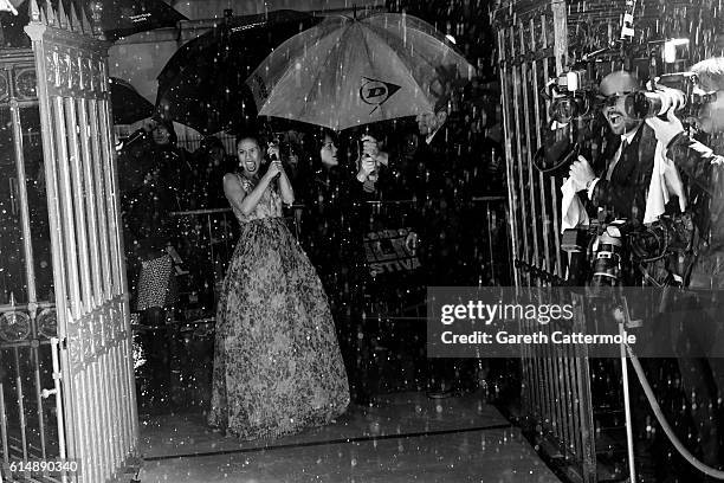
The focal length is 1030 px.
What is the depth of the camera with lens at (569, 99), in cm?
422.3
